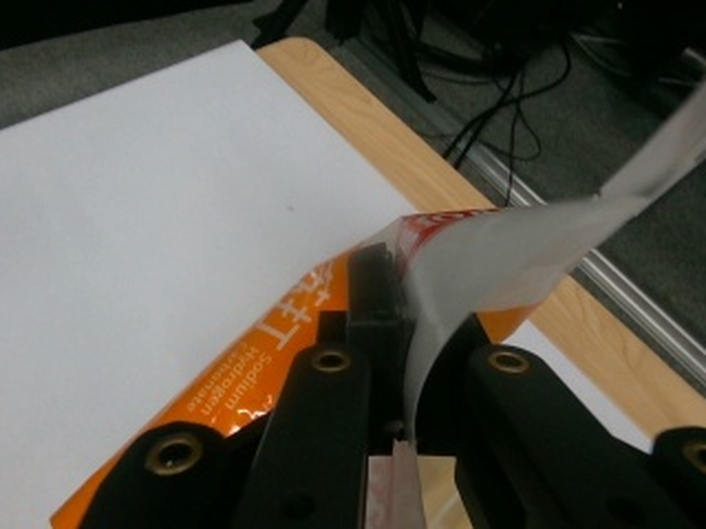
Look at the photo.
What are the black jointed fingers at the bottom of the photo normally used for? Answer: Gripping and holding objects
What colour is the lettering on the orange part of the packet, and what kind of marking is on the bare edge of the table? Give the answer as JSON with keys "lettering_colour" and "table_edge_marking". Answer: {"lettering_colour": "white", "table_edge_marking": "wood grain"}
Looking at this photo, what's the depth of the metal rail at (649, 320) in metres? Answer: Around 1.250m.
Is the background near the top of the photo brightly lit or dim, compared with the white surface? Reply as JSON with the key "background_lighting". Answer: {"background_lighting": "dim"}
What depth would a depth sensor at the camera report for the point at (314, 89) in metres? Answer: Around 0.475m.
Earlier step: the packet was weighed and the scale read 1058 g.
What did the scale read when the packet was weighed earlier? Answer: 1058 g
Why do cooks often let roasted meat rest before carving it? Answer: Resting helps the meat hold on to its juices when it is cut.
